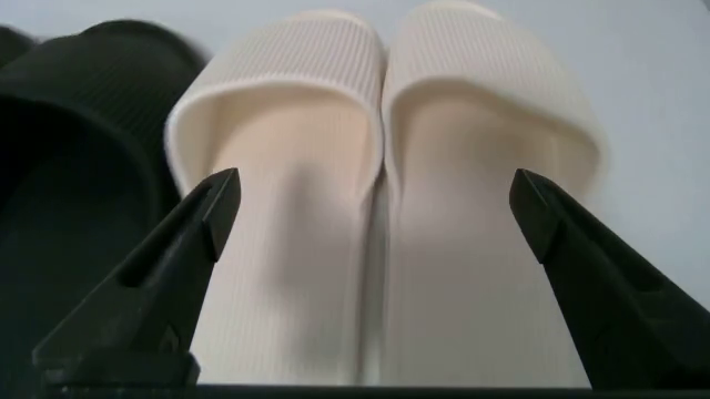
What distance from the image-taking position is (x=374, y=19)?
236mm

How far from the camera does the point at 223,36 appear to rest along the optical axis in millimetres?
238

